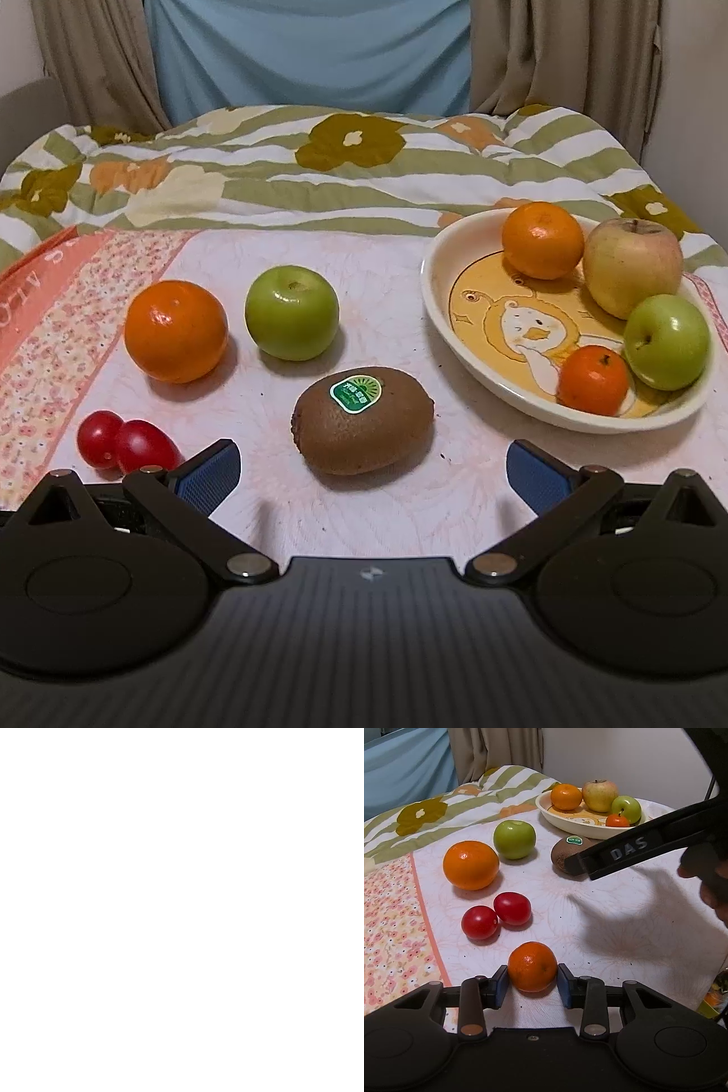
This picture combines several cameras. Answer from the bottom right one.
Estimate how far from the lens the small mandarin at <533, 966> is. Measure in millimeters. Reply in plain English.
In this image, the depth of the small mandarin at <533, 966> is roughly 133 mm.
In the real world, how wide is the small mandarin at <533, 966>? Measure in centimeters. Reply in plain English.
The small mandarin at <533, 966> is approximately 3.4 cm in width.
